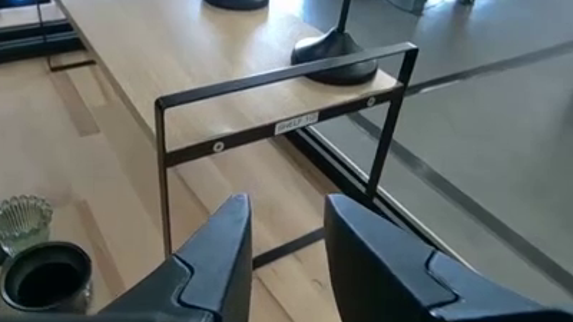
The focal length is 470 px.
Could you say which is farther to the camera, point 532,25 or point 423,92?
point 532,25

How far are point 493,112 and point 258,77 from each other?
232.0 centimetres

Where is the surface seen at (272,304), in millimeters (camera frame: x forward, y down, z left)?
(369, 111, 11)

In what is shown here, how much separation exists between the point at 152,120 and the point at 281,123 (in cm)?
8.3

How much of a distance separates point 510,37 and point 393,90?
10.449 ft

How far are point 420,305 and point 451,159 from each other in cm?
206.2

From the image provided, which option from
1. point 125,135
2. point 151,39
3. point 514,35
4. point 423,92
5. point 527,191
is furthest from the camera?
point 514,35

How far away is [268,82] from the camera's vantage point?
0.924ft

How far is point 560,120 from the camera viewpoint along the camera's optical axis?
2.364 m

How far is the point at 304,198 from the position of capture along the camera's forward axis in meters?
0.466

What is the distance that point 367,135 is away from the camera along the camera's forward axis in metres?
2.043

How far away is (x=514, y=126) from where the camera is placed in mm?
2269

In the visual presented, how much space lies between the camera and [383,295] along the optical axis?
7.7cm

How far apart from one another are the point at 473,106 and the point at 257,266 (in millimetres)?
2235

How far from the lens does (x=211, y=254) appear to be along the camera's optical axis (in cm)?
7.4

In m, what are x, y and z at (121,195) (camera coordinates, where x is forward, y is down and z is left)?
(0.436, 0.033, 0.158)

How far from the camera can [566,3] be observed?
148.69 inches

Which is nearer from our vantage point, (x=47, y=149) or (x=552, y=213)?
(x=47, y=149)

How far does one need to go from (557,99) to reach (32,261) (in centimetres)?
283.0

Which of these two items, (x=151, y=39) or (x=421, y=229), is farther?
(x=421, y=229)

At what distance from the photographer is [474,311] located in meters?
0.061

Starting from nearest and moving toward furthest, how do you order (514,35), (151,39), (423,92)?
(151,39) → (423,92) → (514,35)

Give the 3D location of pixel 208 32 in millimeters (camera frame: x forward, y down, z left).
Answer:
(399, -113, 69)
